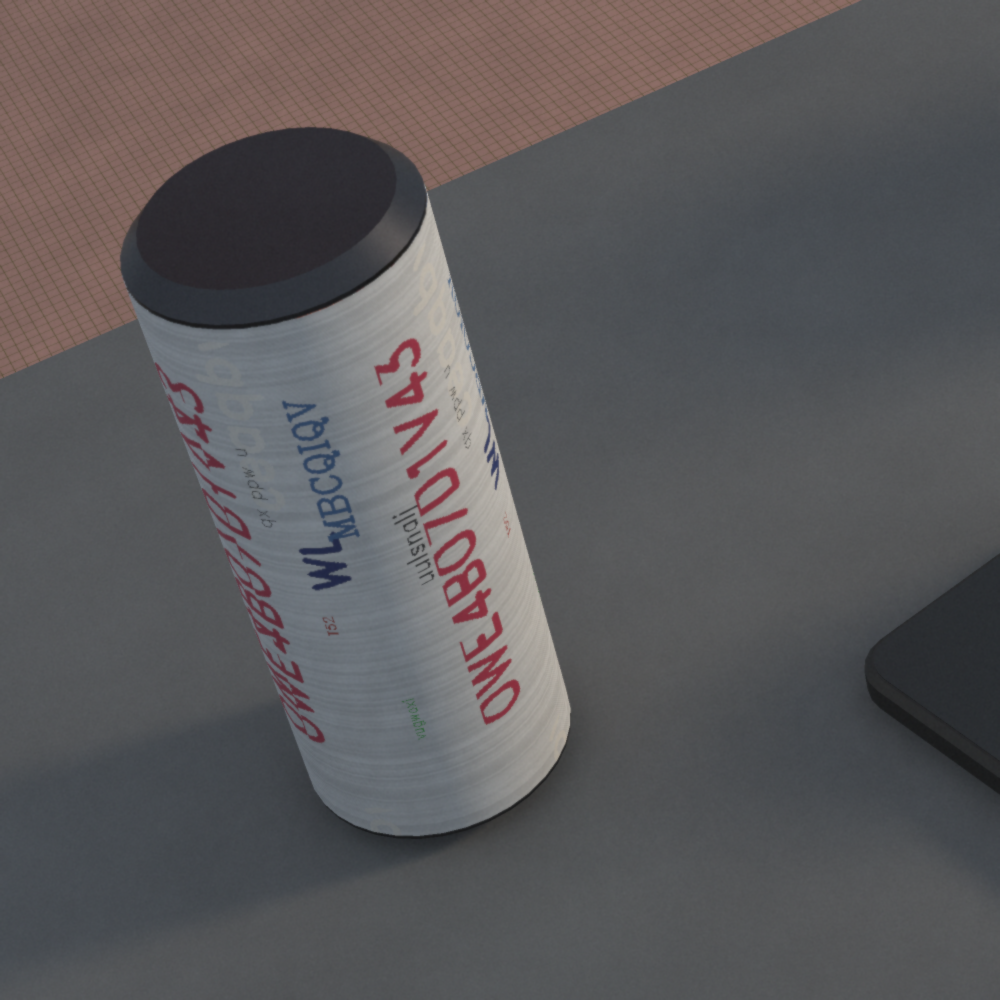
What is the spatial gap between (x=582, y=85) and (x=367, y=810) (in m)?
1.94

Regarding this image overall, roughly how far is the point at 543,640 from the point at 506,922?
5.3 cm

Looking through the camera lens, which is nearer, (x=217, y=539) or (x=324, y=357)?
(x=324, y=357)

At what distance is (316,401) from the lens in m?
0.46

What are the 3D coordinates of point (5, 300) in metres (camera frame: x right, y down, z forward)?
(-0.417, -0.168, 2.367)

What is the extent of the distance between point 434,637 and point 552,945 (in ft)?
0.20

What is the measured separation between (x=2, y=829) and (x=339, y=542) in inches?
4.89

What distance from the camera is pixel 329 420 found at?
46.6 centimetres

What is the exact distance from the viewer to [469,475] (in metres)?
0.49

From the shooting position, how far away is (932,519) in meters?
0.57

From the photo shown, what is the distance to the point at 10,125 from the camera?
8.458ft

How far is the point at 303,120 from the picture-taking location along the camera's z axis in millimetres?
2479

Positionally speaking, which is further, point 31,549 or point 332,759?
point 31,549

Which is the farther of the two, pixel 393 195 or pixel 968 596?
pixel 968 596

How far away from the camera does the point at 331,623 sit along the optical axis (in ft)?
1.63

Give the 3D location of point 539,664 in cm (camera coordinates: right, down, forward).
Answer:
(0.7, 3.1, 52.7)

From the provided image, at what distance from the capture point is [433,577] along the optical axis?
49.4 cm
